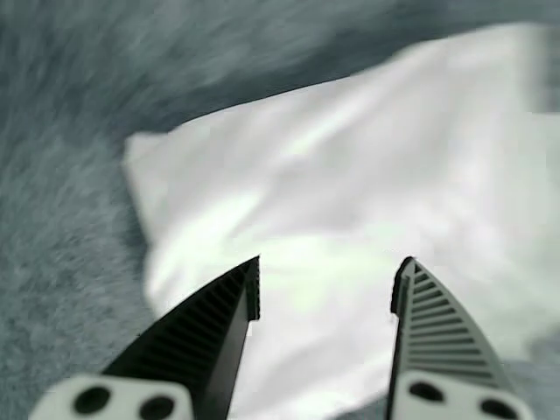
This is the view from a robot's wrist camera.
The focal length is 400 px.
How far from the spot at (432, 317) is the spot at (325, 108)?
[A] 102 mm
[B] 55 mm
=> [A]
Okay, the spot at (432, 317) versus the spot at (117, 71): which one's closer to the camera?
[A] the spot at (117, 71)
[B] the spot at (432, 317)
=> [B]
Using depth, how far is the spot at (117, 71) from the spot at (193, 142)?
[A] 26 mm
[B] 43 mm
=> [B]
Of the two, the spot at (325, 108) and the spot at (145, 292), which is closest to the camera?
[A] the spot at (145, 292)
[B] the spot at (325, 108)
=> [B]
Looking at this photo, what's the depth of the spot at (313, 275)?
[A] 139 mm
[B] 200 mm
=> [B]
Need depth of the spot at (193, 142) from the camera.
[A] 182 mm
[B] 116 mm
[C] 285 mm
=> [A]
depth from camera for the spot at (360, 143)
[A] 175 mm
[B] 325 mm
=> [A]
